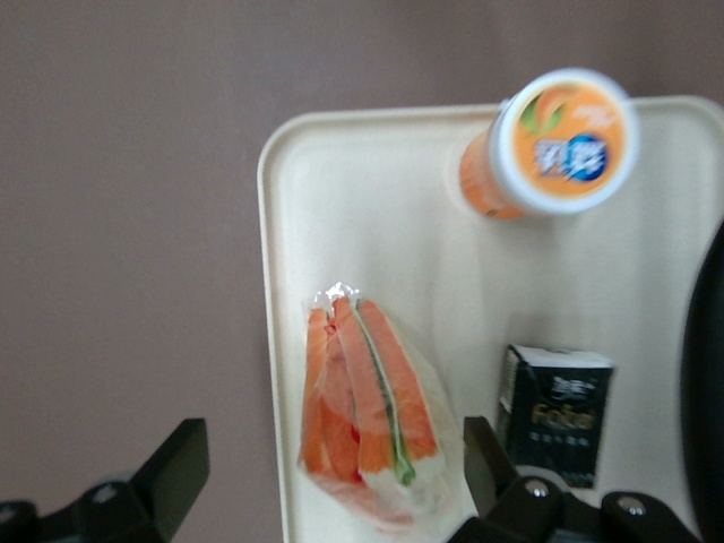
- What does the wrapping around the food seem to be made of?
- Clear plastic
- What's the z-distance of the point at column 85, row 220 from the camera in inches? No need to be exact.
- 10 in or so.
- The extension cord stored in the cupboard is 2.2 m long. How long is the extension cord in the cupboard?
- The extension cord is 2.2 m long.
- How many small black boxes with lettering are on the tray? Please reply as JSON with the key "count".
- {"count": 1}
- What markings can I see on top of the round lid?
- Green leaves and white lettering
